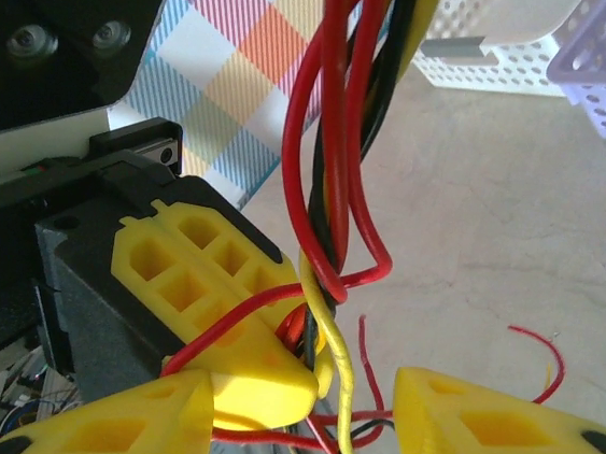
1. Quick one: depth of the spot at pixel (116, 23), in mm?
89 mm.
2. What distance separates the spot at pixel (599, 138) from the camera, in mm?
332 mm.
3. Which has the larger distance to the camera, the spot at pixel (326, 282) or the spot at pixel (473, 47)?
The spot at pixel (473, 47).
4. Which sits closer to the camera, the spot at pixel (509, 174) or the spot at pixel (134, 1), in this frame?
The spot at pixel (134, 1).
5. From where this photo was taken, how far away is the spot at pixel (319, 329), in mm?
98 mm.
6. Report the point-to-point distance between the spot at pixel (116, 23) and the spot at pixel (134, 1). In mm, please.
6 mm.
